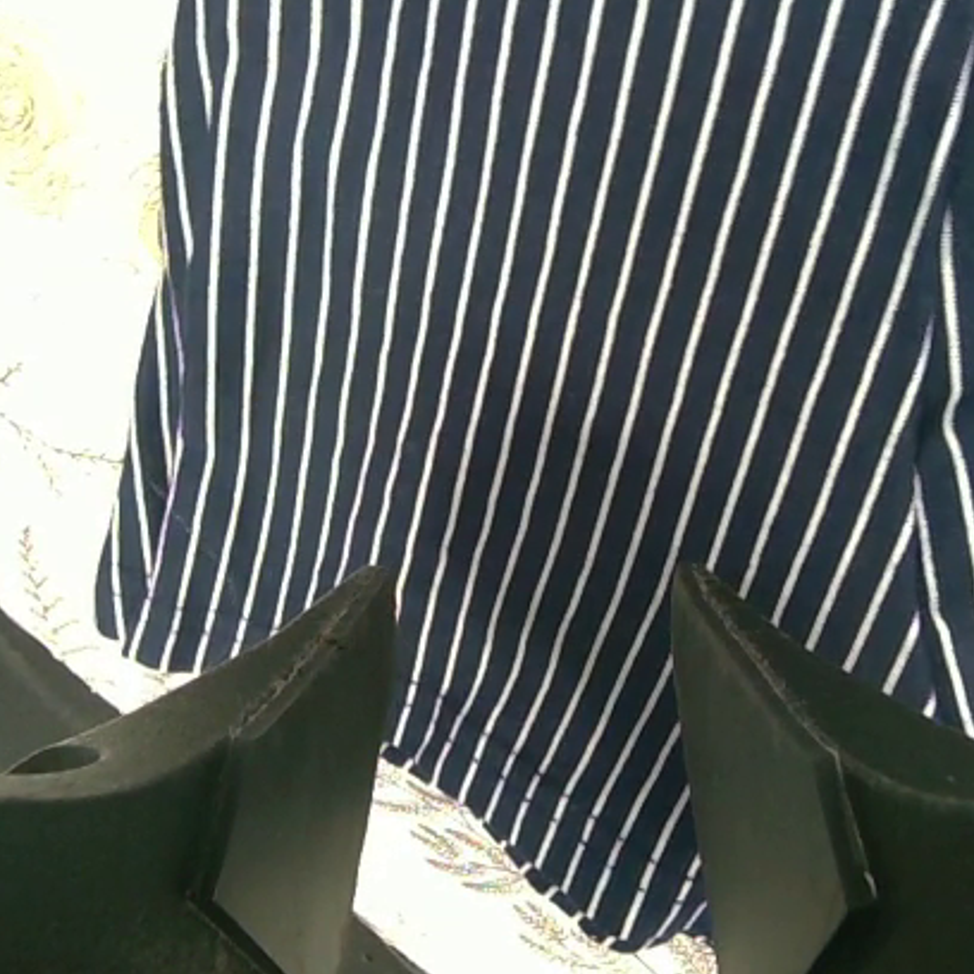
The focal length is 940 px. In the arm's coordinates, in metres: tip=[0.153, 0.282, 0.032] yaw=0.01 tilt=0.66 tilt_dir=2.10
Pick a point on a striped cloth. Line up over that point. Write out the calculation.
Striped cloth: pixel (817, 242)
Spot straight below the gripper: (567, 551)
Gap right in the picture ≈ 0.039 m
Gap up in the picture ≈ 0.054 m
Picture right, in the arm's axes = (cos(yaw), sin(yaw)) = (cos(0.01), sin(0.01)) = (1.000, 0.010)
Picture up, in the arm's axes = (-sin(yaw), cos(yaw)) = (-0.010, 1.000)
Move = gap right * picture right + gap up * picture up = 0.039 * (1.000, 0.010) + 0.054 * (-0.010, 1.000) = (0.038, 0.054) m
New position = tip + move = (0.153, 0.282) + (0.038, 0.054) = (0.191, 0.336) m
Length of the move = sqrt(0.038^2 + 0.054^2) = 0.066 m
Lined up already (within 0.02 m)? 0.066 >= 0.02, so no
